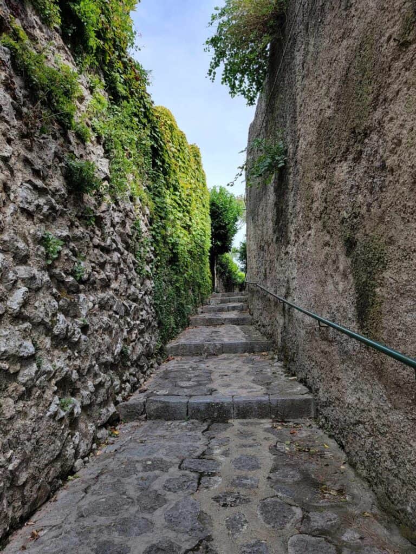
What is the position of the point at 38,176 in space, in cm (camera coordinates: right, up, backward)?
(-113, 67, -206)

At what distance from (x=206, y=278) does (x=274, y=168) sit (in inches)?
207

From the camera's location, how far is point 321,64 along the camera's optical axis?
2387mm

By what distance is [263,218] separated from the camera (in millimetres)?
4918

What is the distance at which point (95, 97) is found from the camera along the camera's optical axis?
2992 mm

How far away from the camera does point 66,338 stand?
2125 mm

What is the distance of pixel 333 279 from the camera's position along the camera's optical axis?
7.24ft

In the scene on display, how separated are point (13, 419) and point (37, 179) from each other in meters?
1.45

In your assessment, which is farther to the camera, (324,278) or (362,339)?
(324,278)

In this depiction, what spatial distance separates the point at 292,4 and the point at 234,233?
10.0 meters

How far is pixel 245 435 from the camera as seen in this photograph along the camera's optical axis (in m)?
2.43

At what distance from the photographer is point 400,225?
1.44 meters

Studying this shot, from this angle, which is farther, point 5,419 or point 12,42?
point 12,42

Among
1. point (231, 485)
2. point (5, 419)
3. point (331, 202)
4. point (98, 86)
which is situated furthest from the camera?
point (98, 86)

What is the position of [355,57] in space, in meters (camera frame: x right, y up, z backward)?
(0.88, 1.30, -1.85)

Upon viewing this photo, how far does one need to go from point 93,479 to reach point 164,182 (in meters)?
3.99

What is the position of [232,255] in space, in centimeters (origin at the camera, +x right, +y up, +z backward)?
(142, 127, -1794)

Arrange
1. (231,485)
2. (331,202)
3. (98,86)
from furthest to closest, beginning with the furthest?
(98,86)
(331,202)
(231,485)

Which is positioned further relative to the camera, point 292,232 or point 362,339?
point 292,232

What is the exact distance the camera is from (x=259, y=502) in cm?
166

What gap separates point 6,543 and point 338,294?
7.39 feet

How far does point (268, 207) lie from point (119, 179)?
217 centimetres

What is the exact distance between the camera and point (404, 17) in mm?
1389
